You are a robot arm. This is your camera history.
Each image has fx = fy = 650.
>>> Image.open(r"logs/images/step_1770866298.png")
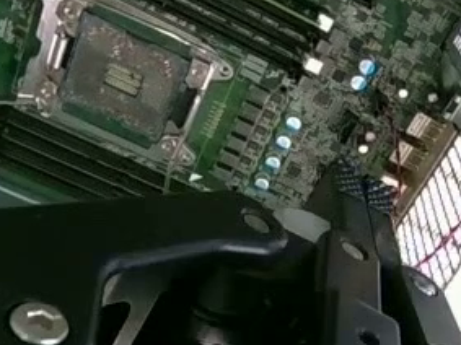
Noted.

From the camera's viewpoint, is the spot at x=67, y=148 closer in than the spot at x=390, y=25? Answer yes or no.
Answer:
no
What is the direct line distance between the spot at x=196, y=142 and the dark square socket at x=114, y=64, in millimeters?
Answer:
59 millimetres
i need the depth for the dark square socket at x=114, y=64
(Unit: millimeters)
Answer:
358 millimetres
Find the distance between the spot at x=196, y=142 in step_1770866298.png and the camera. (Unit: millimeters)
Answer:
372 millimetres
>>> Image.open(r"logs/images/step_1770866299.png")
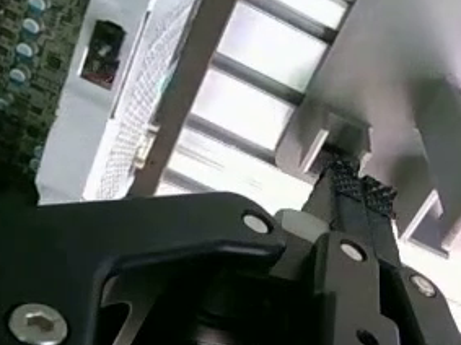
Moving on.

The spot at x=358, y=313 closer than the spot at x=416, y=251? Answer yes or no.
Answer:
yes
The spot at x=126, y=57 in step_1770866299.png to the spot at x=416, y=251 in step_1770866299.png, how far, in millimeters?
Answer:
270 millimetres
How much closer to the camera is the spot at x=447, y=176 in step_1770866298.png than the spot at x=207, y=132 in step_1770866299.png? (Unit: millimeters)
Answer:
89 millimetres
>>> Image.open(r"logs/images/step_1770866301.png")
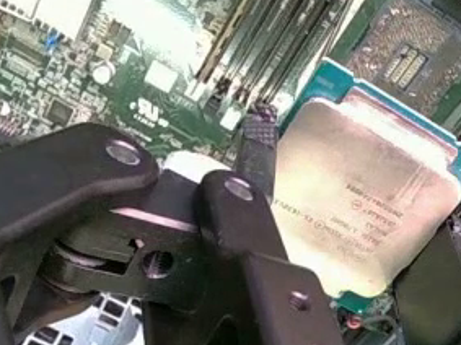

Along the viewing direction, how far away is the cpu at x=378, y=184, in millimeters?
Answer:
142 millimetres
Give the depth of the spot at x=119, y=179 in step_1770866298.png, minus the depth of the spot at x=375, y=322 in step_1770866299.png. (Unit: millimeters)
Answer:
291 millimetres
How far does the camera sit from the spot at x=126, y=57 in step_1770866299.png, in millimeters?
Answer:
200 millimetres
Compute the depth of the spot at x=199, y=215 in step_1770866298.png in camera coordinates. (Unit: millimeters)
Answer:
108 millimetres
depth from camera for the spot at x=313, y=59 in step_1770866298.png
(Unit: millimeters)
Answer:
326 millimetres
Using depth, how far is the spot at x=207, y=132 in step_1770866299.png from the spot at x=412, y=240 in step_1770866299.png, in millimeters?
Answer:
135 millimetres
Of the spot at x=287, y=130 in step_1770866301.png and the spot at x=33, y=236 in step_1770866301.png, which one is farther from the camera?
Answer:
the spot at x=287, y=130 in step_1770866301.png
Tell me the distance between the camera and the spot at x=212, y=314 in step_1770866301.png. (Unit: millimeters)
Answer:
93 millimetres
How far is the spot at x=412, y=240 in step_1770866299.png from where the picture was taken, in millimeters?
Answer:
354 millimetres
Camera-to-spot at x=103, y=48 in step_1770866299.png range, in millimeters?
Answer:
200 millimetres
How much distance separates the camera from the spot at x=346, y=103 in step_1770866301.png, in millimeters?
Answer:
145 millimetres
